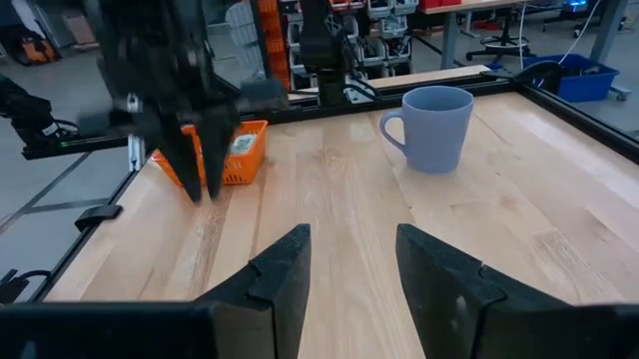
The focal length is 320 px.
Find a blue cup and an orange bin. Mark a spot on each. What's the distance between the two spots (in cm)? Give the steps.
Blue cup: at (433, 158), depth ≈ 43.1 cm
Orange bin: at (241, 164), depth ≈ 45.8 cm
Difference in the image plane ≈ 26.4 cm
Depth difference = 45.8 - 43.1 = 2.7 cm
Distance = sqrt(difference in the image plane^2 + depth difference^2) = sqrt(26.4^2 + 2.7^2) = 26.5 cm
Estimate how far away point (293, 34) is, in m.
2.17
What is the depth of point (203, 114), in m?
0.27
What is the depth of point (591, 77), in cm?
224.0
